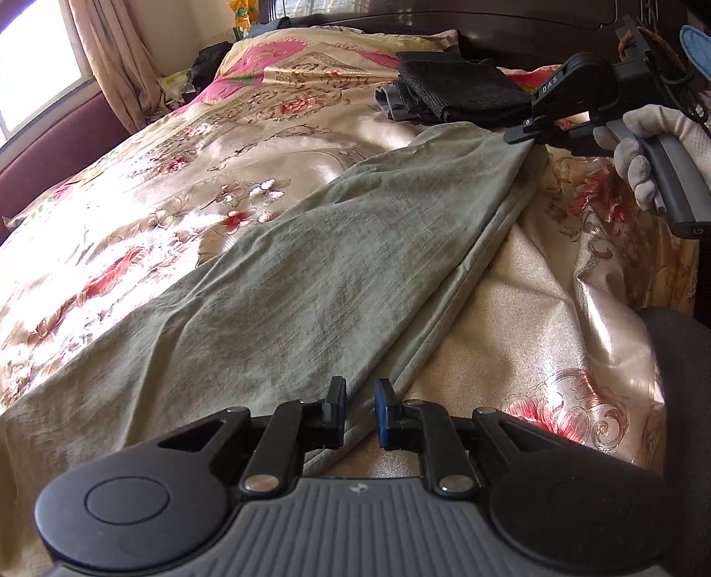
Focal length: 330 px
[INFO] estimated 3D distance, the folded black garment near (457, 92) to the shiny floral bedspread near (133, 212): 20.0 inches
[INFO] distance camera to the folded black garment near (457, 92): 15.3 inches
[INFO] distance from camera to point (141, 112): 57.2 inches
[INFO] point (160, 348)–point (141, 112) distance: 84.3 inches
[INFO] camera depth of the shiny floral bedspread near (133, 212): 15.8 inches
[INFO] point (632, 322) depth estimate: 5.7 inches
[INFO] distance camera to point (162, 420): 6.7 inches
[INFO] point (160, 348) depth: 7.6 inches
